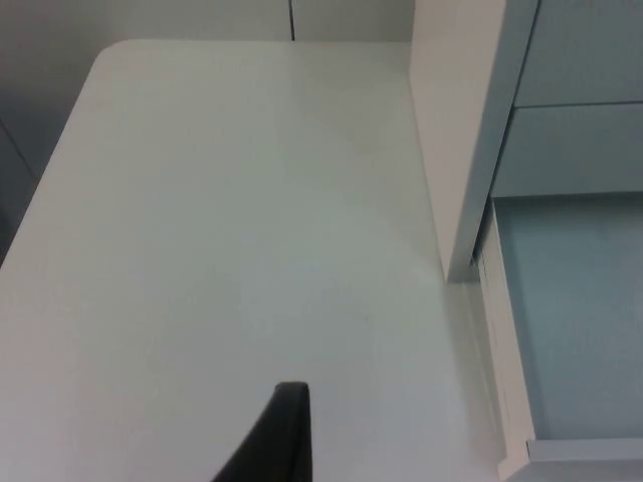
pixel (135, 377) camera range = 0.436 m.
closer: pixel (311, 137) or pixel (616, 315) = Pixel (616, 315).
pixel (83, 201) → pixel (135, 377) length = 0.185 m.
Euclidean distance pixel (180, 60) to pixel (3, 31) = 0.204 m.
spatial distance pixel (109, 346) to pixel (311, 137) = 0.266 m.
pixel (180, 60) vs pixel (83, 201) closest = Pixel (83, 201).
